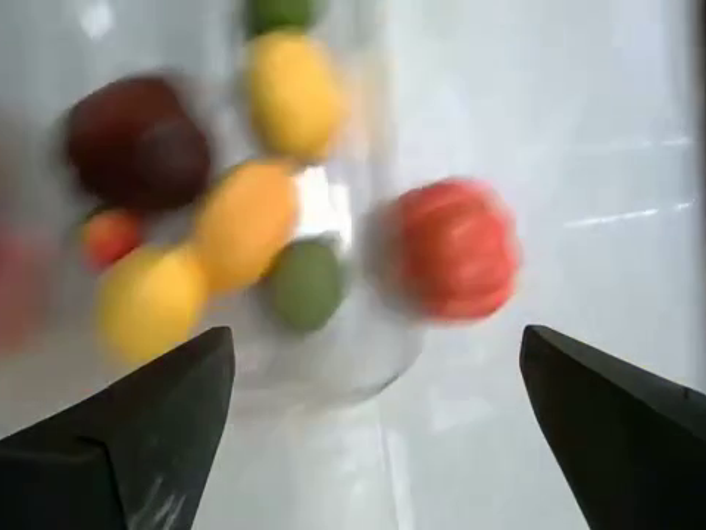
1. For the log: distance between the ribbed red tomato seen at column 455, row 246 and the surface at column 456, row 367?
9.9 cm
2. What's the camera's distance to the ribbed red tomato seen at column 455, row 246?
26.0 cm
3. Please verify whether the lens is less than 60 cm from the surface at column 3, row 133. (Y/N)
Y
